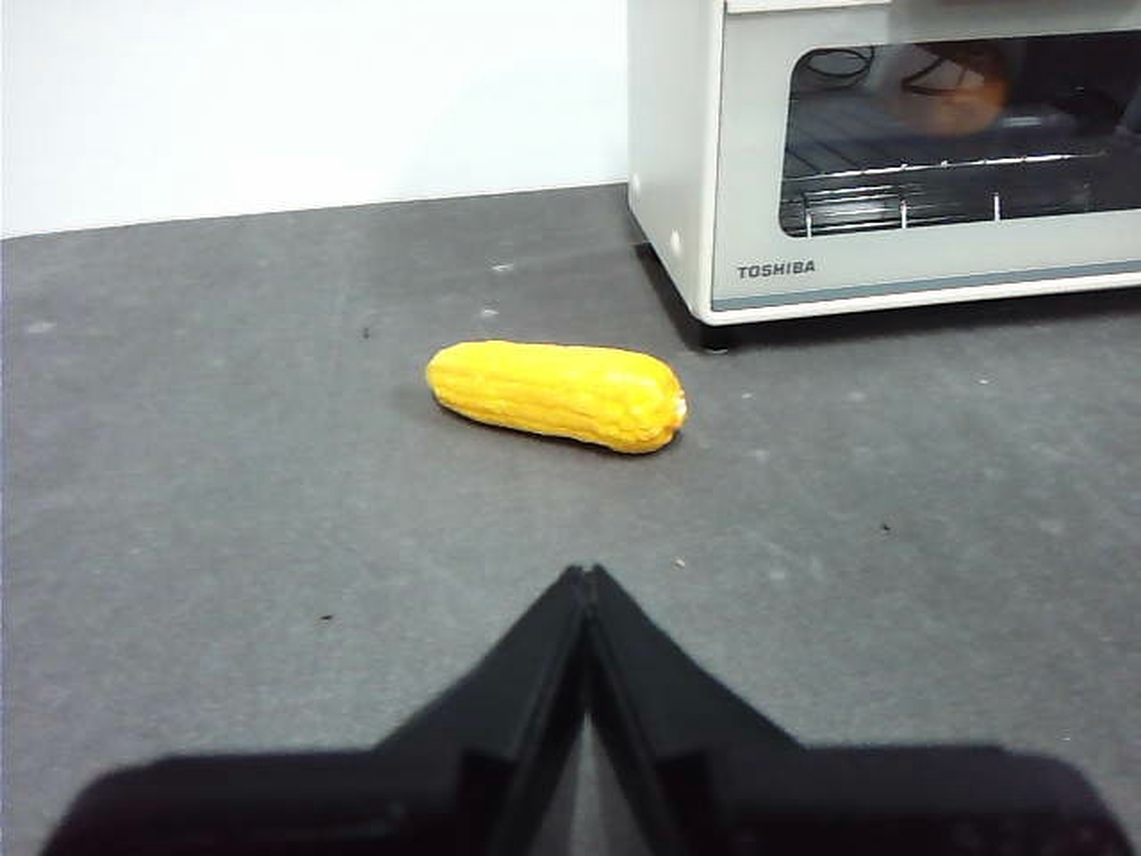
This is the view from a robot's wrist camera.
**How much is the width of the corn near 615,400? Measure in centimeters.**
approx. 4 cm

